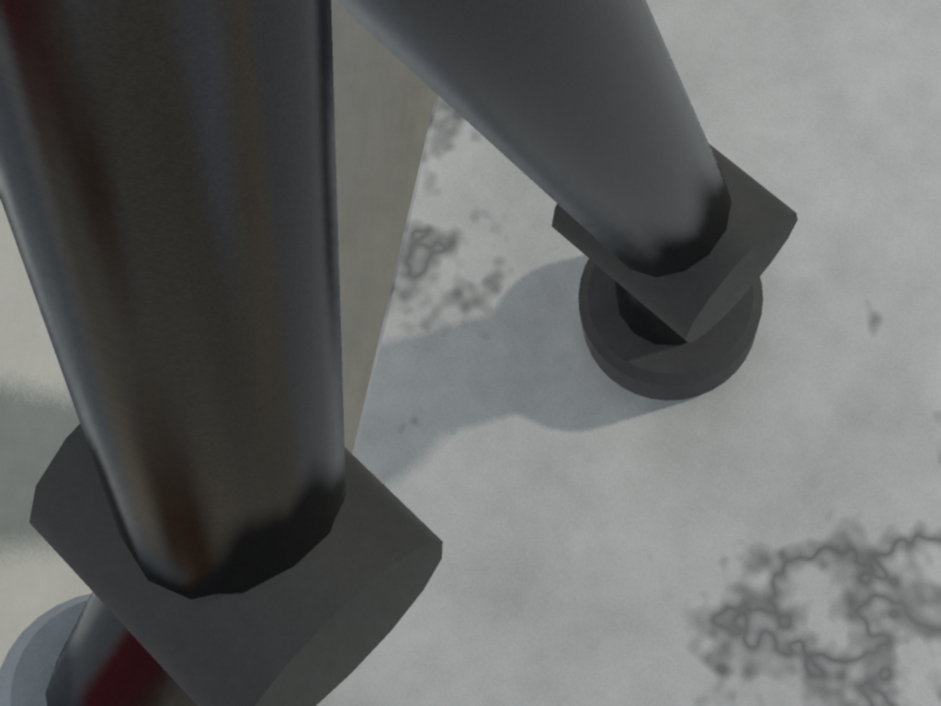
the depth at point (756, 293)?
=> ~20.6 inches
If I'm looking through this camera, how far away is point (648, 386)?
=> ~20.8 inches
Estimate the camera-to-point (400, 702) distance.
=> ~21.1 inches
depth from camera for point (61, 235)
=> ~6.1 inches
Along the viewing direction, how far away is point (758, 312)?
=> ~20.6 inches
